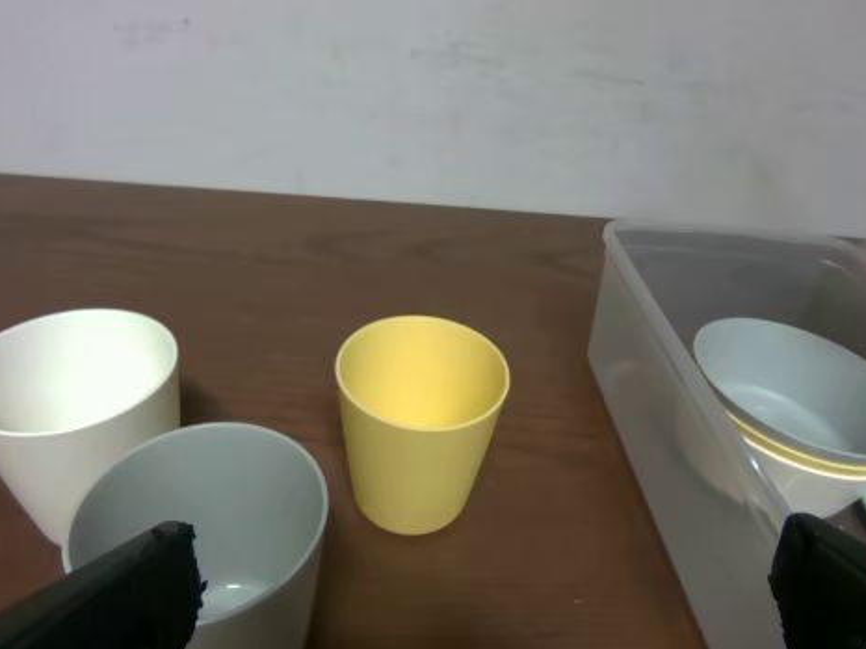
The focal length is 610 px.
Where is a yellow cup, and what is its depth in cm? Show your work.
Location: (422, 372)
Opposite edges: (422, 317), (422, 532)
Size in pixels = 532 - 317 = 215 px
True size ≈ 10.2 cm
Depth = focal length * true size / size in pixels = 610 * 10.2 / 215 = 28.9 cm
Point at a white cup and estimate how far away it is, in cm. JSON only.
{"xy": [64, 387], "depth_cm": 26.6}
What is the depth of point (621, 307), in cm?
34.5
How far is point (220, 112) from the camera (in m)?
0.536
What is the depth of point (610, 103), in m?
0.563
